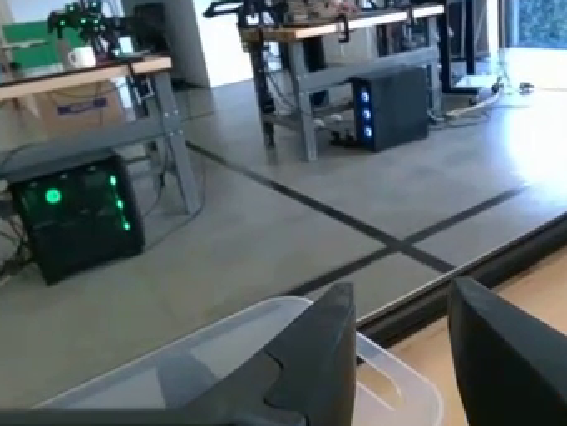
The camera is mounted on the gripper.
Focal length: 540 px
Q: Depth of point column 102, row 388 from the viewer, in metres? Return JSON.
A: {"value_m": 0.272}
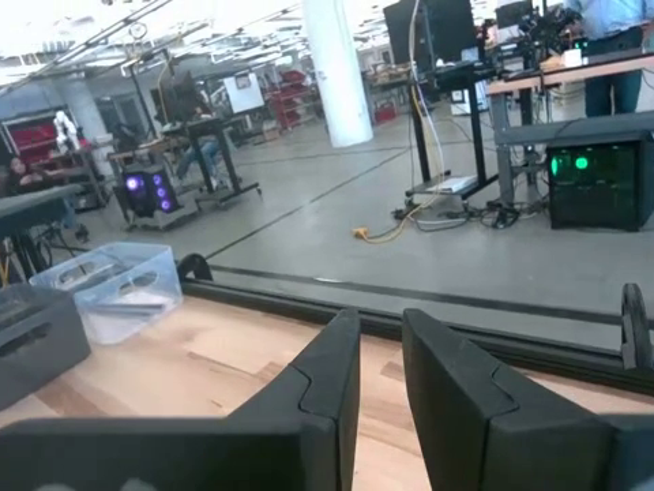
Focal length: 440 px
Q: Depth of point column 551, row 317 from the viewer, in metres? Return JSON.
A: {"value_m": 1.790}
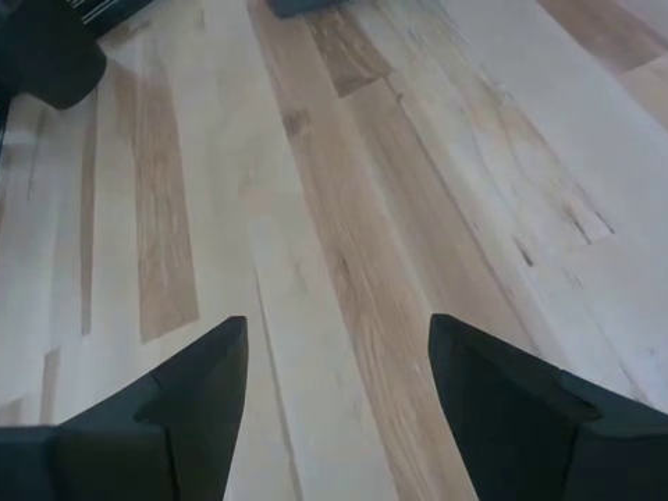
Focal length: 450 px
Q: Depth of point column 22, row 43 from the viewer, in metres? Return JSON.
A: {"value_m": 0.381}
